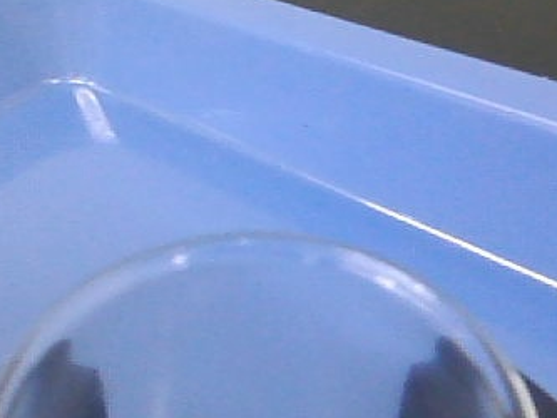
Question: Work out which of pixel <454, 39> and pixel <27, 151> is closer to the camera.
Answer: pixel <27, 151>

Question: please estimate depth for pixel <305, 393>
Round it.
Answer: 0.11 m

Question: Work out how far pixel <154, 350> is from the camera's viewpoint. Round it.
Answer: 0.11 m

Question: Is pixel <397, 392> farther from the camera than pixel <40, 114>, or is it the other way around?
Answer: pixel <40, 114>

